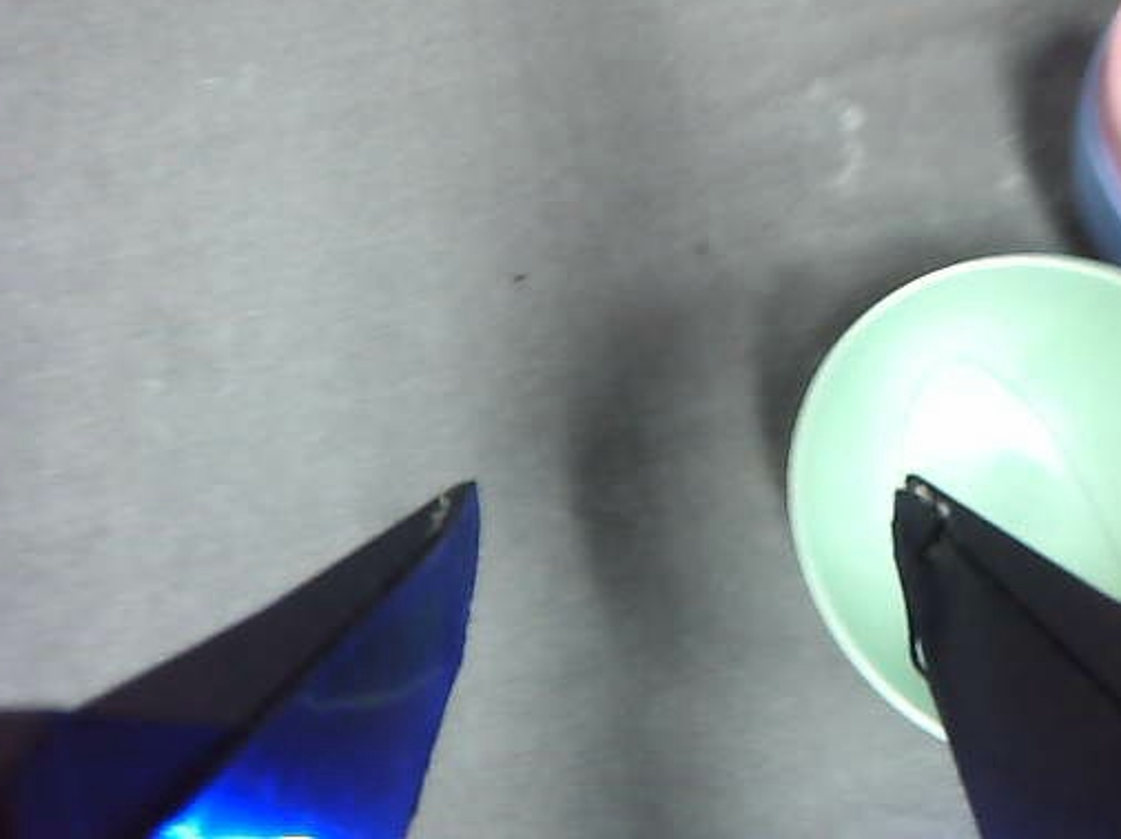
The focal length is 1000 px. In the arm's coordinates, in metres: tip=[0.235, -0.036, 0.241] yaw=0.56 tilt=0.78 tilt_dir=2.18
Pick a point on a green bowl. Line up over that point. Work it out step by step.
Green bowl: pixel (1051, 386)
Spot straight below the gripper: (722, 665)
Error right in the image: about 0.117 m
Error up in the image: about 0.089 m
Image right, in the arm's axes = (cos(yaw), sin(yaw)) = (cos(0.56), sin(0.56)) = (0.847, 0.531)
Image up, in the arm's axes = (-sin(yaw), cos(yaw)) = (-0.531, 0.847)
Move = error right * image right + error up * image up = 0.117 * (0.847, 0.531) + 0.089 * (-0.531, 0.847) = (0.052, 0.138) m
New position = tip + move = (0.235, -0.036) + (0.052, 0.138) = (0.287, 0.102) m
Distance to move = sqrt(0.052^2 + 0.138^2) = 0.147 m
Already lined up (within 0.02 m)? 0.147 >= 0.02, so no
